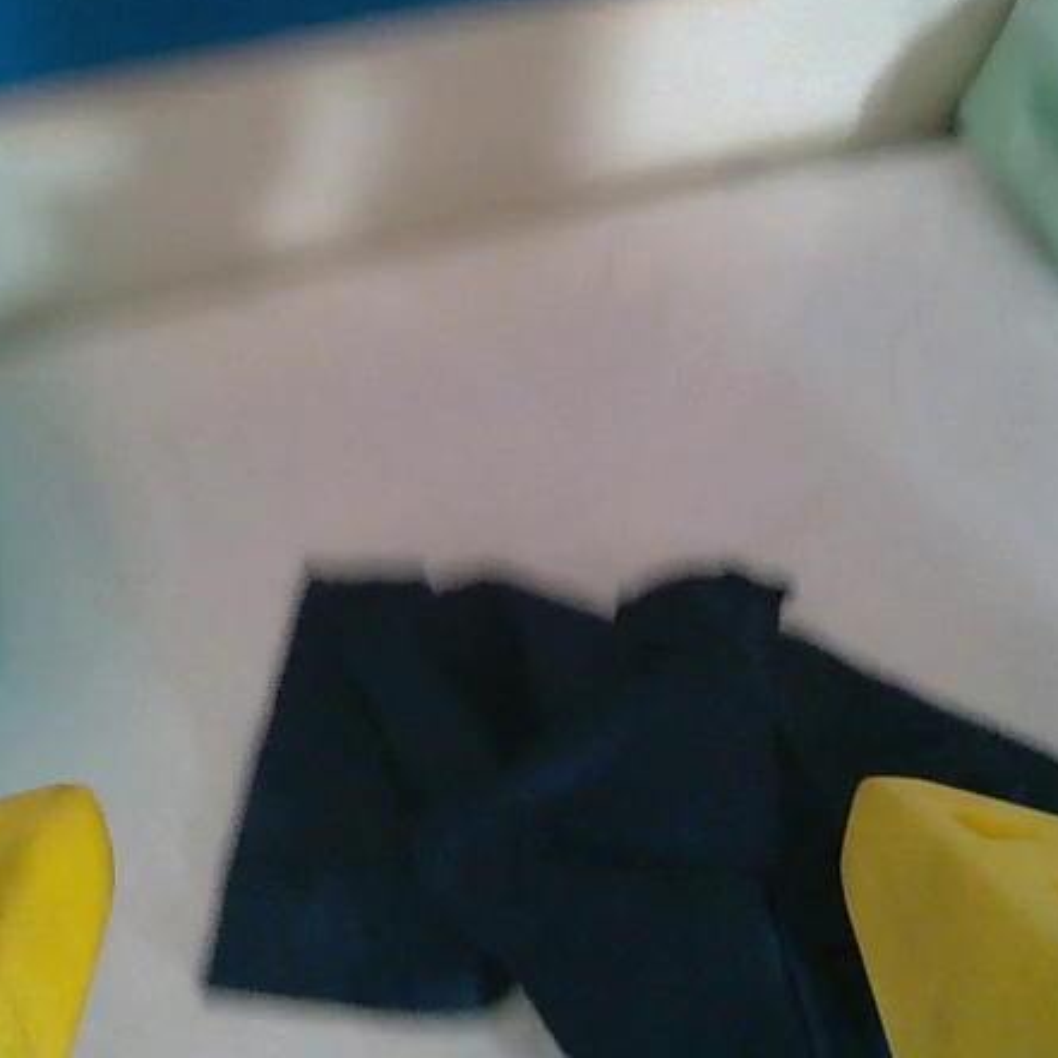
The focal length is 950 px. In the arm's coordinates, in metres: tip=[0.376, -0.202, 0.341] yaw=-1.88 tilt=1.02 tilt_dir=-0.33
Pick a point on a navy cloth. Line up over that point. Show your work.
Navy cloth: at (514, 788)
Where the gripper would land: (455, 1020)
Error right in the image: about 0.024 m
Error up in the image: about 0.084 m
Image right, in the arm's axes = (cos(yaw), sin(yaw)) = (cos(-1.88), sin(-1.88)) = (-0.304, -0.953)
Image up, in the arm's axes = (-sin(yaw), cos(yaw)) = (0.953, -0.304)
Move = error right * image right + error up * image up = 0.024 * (-0.304, -0.953) + 0.084 * (0.953, -0.304) = (0.073, -0.048) m
Target = tip + move = (0.376, -0.202) + (0.073, -0.048) = (0.449, -0.250) m
Distance to move = sqrt(0.073^2 + (-0.048)^2) = 0.087 m
Lined up before the move (within 0.02 m)? 0.087 >= 0.02, so no
